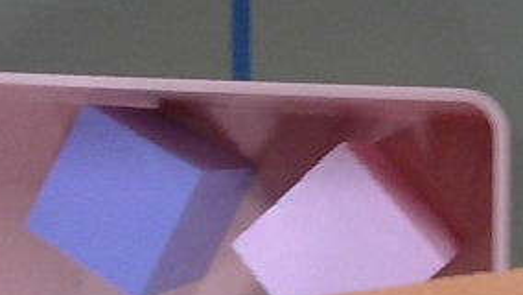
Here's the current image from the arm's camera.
**Question:** Would you mind estimating how wide the lilac block located at (139, 196) is, in millimeters? Number only.
**Answer:** 81

